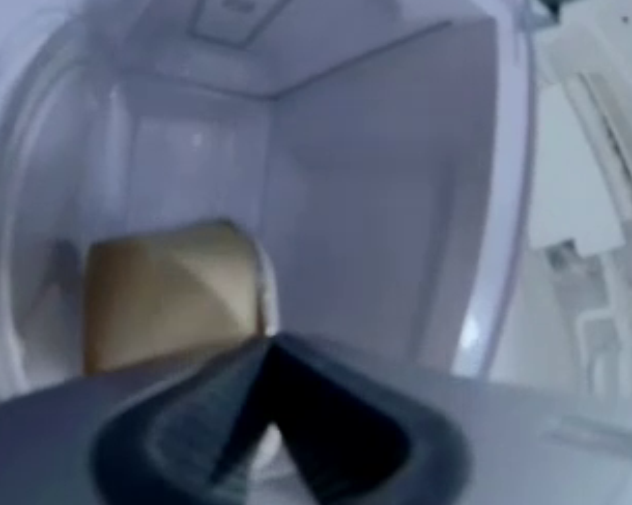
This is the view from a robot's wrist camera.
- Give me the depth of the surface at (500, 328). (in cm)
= 14.7
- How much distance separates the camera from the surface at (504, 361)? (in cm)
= 164.9
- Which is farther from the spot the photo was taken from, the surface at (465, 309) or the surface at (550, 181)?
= surface at (550, 181)
